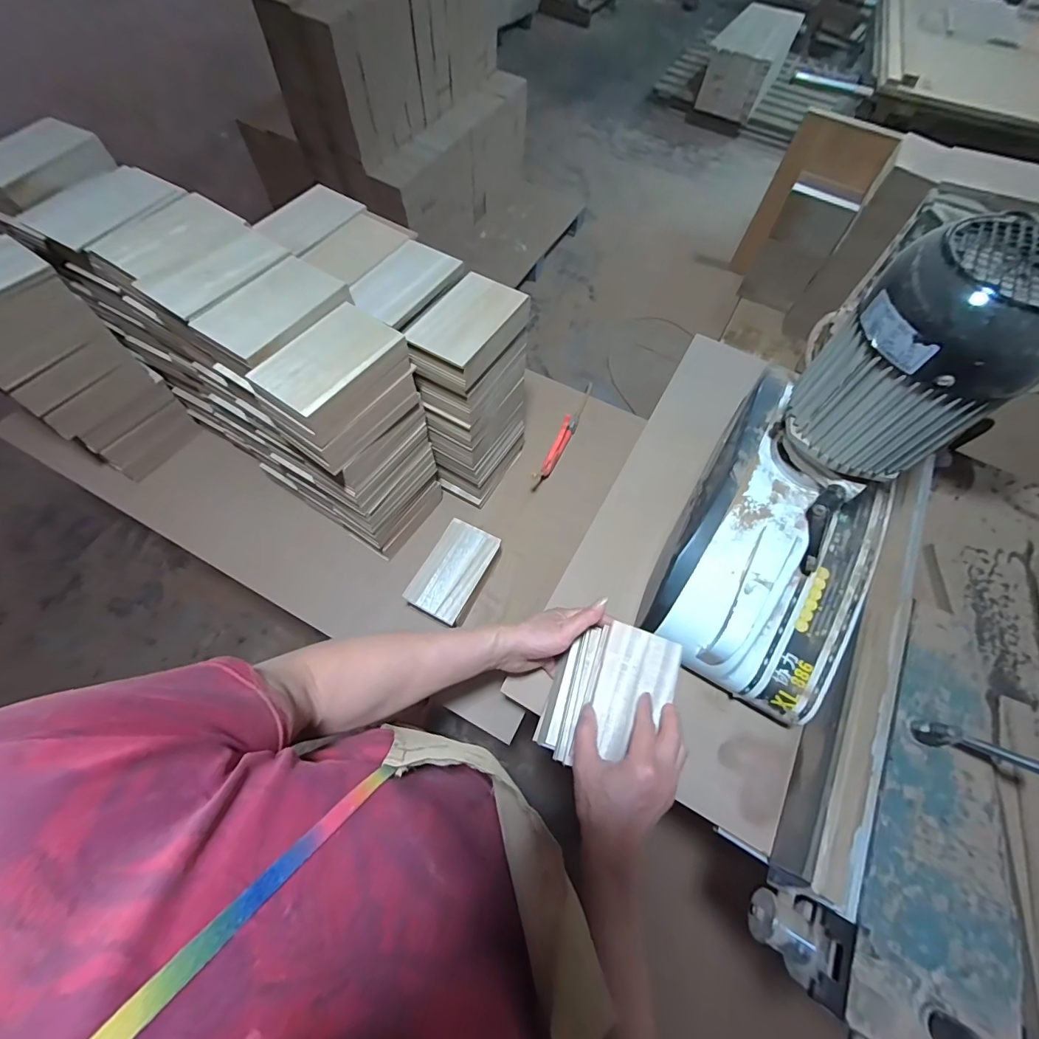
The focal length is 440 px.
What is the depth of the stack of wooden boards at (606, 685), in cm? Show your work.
Endpoints: (616, 621), (568, 766)
Real span ≈ 18.8 cm
Apparent span = sqrt((616 - 568)^2 + (766 - 621)^2) = 153 px
Distance = focal length * real span / apparent span = 440 * 18.8 / 153 = 54.1 cm
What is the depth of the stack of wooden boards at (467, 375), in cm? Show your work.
Endpoints: (472, 271), (463, 498)
Real span ≈ 38.1 cm
Apparent span = sqrt((472 - 463)^2 + (498 - 271)^2) = 227 px
Distance = focal length * real span / apparent span = 440 * 38.1 / 227 = 73.9 cm
